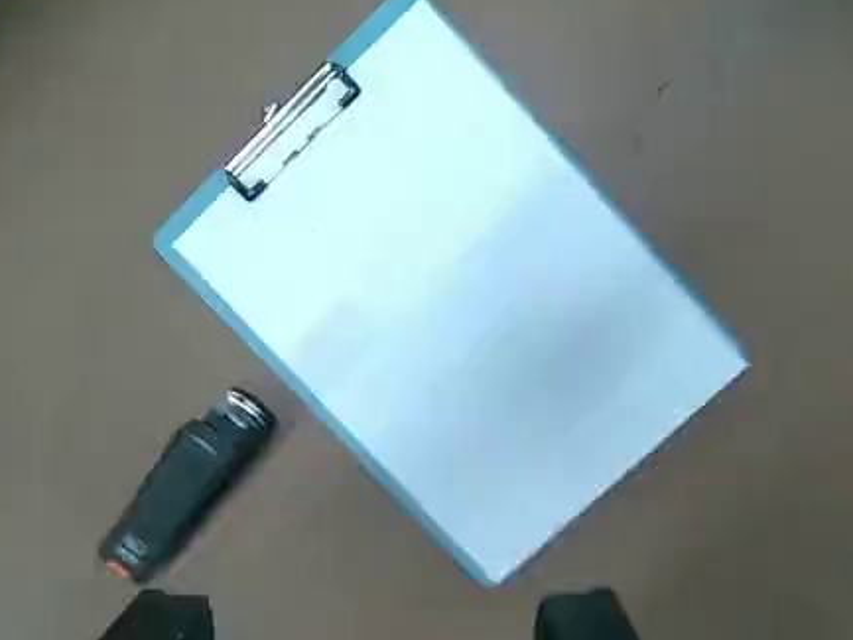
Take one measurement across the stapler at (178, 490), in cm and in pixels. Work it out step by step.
Physical size ≈ 13.1 cm
Edges: (112, 570), (256, 398)
Size in the image = √((256 - 112)² + (570 - 398)²) = 224 px
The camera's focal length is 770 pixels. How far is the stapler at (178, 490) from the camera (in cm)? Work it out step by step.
Distance from the camera = focal length × physical size / size in the image = 770 × 13.1 / 224 = 45.0 cm
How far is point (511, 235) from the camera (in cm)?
46.1
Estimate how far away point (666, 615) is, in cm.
49.3
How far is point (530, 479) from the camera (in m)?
0.482
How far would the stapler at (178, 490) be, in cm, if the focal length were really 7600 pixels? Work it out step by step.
Distance from the camera = focal length × physical size / size in the image = 7600 × 13.1 / 224 = 444.5 cm
